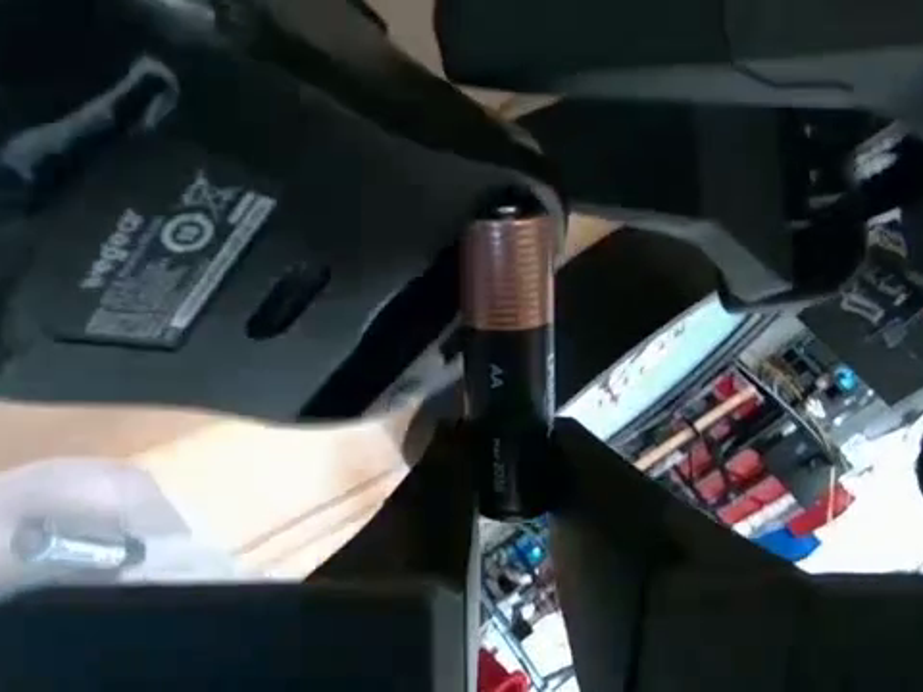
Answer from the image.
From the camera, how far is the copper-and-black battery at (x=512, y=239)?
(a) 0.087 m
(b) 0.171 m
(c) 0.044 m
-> (a) 0.087 m
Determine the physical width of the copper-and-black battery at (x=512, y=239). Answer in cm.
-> 1.3 cm.
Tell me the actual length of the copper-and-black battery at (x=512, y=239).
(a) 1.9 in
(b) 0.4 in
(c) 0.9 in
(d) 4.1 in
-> (a) 1.9 in
